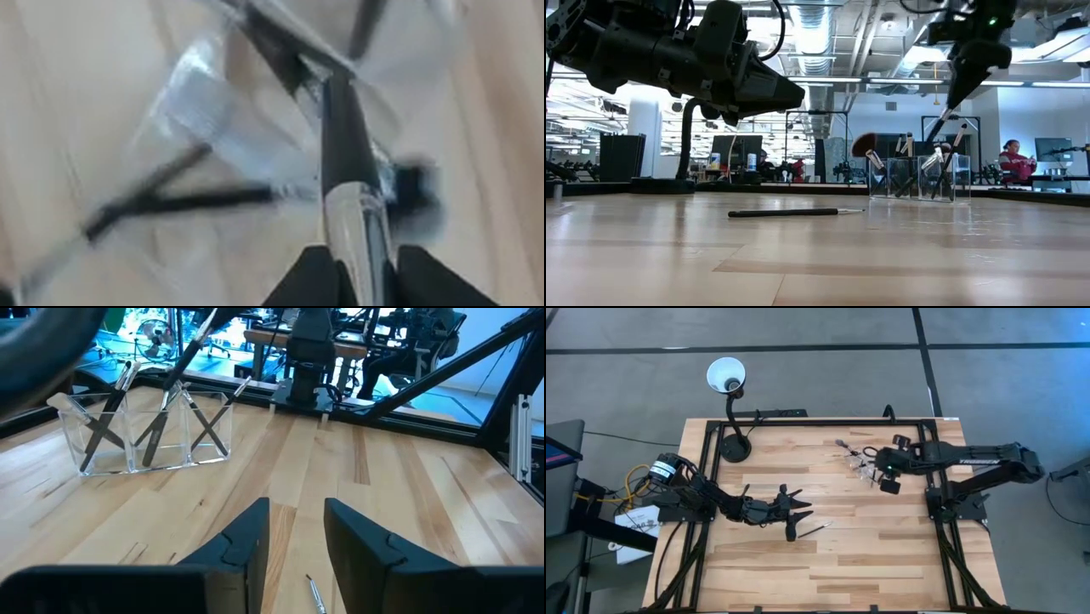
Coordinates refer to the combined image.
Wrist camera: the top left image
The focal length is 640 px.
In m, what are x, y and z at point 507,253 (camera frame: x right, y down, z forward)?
(0.119, 0.051, 0.315)

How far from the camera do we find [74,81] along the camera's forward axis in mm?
256

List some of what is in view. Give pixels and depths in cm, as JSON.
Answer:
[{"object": "silvery ferrule", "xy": [355, 239], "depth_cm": 9.9}, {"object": "holder", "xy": [312, 20], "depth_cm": 24.2}]

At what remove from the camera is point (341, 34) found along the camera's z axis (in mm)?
244

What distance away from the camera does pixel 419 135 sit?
0.994 ft

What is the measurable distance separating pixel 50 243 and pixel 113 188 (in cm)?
3.1

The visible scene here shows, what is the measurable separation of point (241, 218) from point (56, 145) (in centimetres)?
8.0

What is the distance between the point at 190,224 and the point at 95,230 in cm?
3.8

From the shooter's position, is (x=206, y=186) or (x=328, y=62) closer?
(x=328, y=62)

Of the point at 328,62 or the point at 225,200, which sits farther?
the point at 225,200

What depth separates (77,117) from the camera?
256 mm

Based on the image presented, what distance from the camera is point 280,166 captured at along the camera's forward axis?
263 millimetres

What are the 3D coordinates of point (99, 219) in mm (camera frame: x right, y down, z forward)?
(-67, 26, 254)

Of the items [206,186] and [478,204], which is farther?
[478,204]

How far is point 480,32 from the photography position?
0.32m

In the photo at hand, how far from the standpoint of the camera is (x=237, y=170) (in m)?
0.27

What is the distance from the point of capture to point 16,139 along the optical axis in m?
0.25

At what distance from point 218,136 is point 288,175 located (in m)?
0.03
